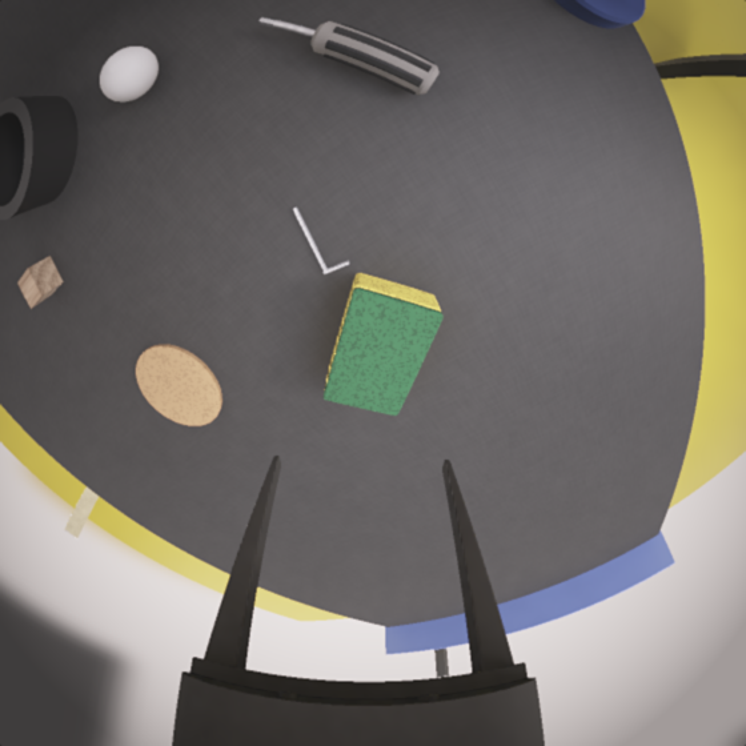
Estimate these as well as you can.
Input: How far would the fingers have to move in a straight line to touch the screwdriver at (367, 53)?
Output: Looks like 20.8 centimetres.
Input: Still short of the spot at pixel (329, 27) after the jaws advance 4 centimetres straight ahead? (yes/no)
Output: Yes
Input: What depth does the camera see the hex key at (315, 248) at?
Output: Depth: 19.8 centimetres.
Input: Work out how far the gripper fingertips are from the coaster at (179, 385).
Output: roughly 21.3 centimetres
